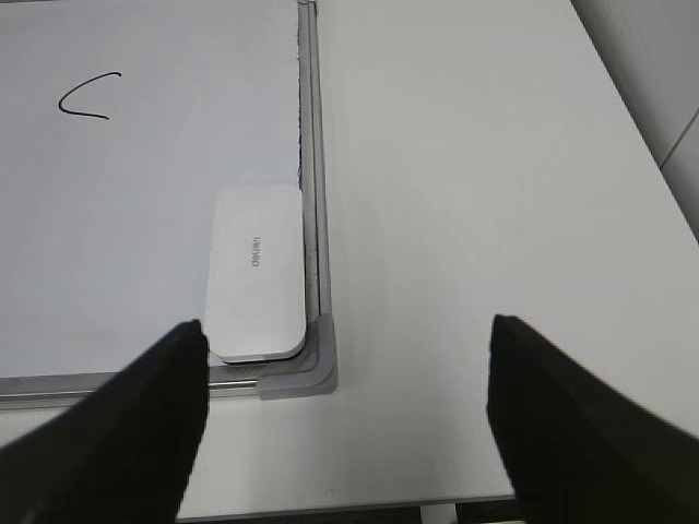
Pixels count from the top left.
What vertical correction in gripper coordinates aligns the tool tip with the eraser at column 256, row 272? 90 millimeters down
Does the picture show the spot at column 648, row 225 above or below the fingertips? Above
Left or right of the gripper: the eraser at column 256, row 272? Left
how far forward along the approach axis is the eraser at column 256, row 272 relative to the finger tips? 213 millimeters
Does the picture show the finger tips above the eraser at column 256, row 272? No
